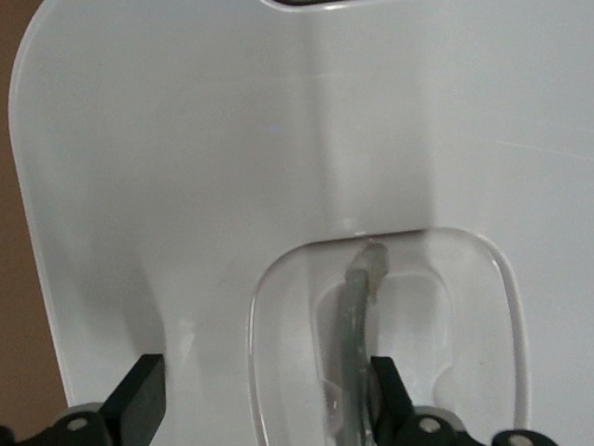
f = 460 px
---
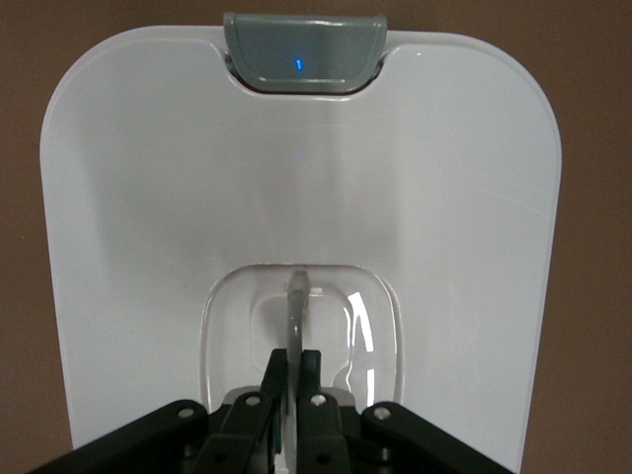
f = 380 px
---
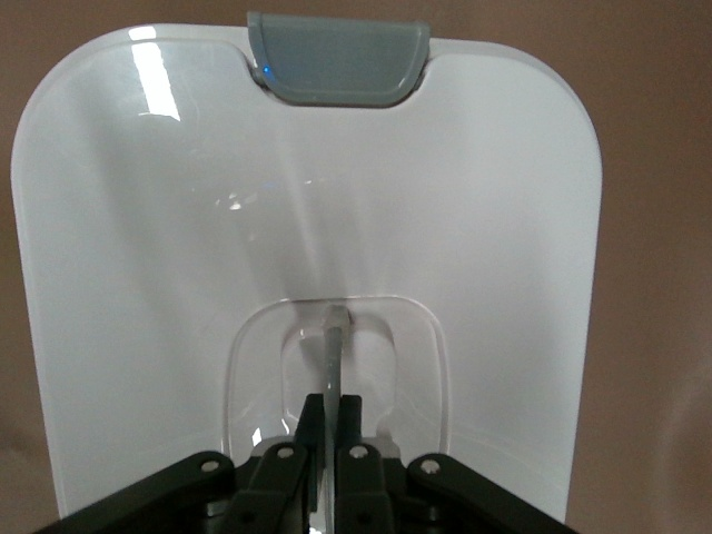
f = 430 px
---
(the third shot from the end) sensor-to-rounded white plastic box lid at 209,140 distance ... 0.161 m
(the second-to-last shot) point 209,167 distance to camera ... 0.185 m
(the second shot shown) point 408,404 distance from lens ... 0.239 m
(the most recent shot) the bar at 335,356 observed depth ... 0.142 m
